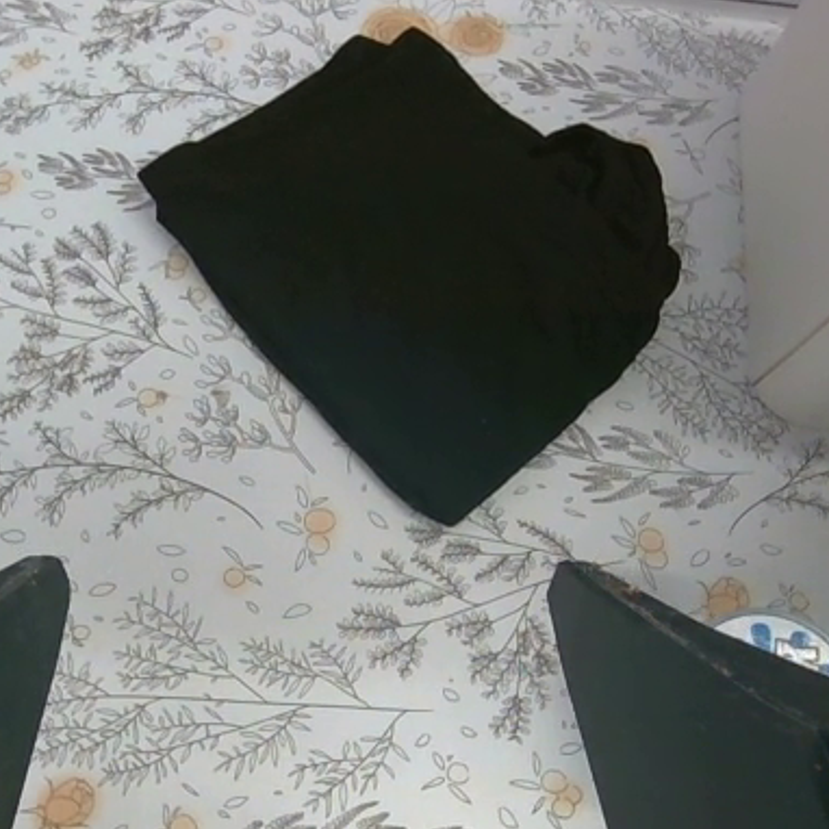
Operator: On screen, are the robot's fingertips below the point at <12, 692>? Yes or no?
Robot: No.
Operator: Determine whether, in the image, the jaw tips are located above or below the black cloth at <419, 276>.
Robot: In the image, the jaw tips are below the black cloth at <419, 276>.
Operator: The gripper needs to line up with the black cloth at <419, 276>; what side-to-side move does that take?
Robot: Best guess: 4.6 centimetres to the right.
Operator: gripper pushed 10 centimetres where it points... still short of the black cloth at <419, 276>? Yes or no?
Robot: Yes
